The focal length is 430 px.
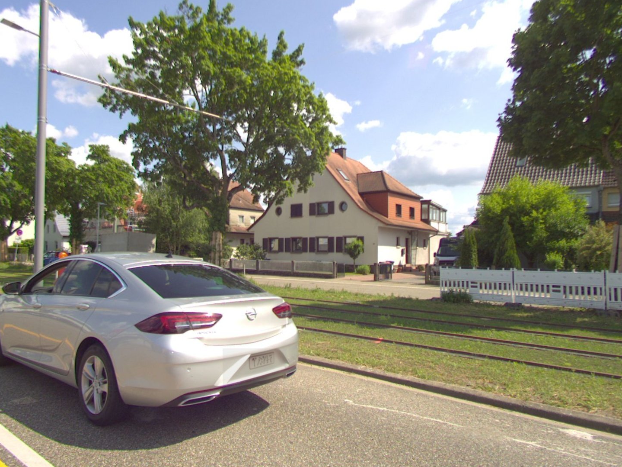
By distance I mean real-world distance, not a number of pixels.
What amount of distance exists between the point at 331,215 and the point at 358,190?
319 cm

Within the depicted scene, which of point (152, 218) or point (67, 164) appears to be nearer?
point (67, 164)

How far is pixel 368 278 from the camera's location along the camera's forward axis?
28.1 metres

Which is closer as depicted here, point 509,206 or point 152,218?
point 509,206

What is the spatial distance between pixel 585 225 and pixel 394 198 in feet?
45.8

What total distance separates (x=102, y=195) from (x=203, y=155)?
30.7 feet

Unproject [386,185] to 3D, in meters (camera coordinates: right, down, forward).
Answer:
(5.79, -3.63, 34.49)

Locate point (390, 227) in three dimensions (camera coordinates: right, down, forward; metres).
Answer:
(5.69, -0.45, 31.82)

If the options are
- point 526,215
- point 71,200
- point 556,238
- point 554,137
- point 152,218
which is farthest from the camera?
point 152,218

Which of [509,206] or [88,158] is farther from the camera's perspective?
[88,158]

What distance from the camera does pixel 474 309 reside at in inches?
490

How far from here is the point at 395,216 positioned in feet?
113

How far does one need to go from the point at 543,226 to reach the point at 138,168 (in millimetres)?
22547

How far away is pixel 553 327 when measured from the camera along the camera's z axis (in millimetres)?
10027

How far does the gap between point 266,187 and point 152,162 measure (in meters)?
7.76

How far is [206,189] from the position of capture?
22.3 metres

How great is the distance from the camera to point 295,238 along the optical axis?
36.3 m

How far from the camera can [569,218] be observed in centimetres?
2256

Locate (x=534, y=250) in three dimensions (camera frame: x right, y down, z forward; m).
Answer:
(12.23, 0.91, 25.16)

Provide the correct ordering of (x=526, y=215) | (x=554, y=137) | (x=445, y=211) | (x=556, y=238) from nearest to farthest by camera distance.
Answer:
(x=554, y=137)
(x=556, y=238)
(x=526, y=215)
(x=445, y=211)

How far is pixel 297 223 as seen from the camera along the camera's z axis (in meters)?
36.3

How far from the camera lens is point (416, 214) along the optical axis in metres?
37.5

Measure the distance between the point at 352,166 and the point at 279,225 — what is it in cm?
861
